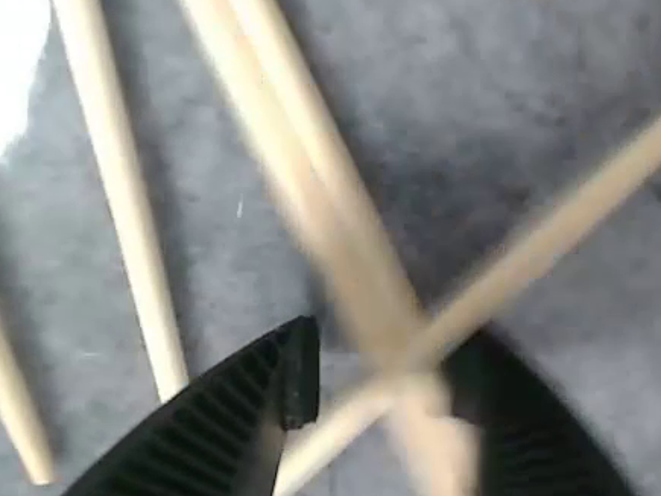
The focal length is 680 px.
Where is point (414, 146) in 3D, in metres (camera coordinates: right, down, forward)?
(0.013, -0.016, 0.109)

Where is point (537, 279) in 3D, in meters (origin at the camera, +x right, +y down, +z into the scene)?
(0.036, 0.005, 0.119)

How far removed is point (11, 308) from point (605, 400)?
0.11 metres

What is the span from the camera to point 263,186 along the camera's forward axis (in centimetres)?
11.4

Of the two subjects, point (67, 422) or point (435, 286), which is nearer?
point (435, 286)

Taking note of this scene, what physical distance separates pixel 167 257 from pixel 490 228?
2.21 inches

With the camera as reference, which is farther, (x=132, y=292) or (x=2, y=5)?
(x=132, y=292)

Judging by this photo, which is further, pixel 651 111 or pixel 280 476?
pixel 280 476

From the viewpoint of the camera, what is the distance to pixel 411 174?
111mm

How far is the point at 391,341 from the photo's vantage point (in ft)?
0.40

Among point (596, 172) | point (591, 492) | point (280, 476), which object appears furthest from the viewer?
point (280, 476)

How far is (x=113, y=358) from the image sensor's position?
13.3cm

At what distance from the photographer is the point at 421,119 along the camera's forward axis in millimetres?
107

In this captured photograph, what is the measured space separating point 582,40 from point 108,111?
7.3cm

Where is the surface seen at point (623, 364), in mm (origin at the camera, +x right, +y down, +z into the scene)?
(55, 22, 126)

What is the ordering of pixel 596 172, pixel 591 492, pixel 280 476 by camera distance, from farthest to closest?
1. pixel 280 476
2. pixel 596 172
3. pixel 591 492

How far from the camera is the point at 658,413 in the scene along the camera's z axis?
5.15 inches

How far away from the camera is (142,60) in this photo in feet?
0.35

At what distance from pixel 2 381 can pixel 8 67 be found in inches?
2.37

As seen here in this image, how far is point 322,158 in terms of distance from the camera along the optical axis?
10.6 centimetres

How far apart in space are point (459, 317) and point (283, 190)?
3.8 centimetres

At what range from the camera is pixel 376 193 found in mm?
113

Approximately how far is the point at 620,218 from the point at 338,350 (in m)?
0.06
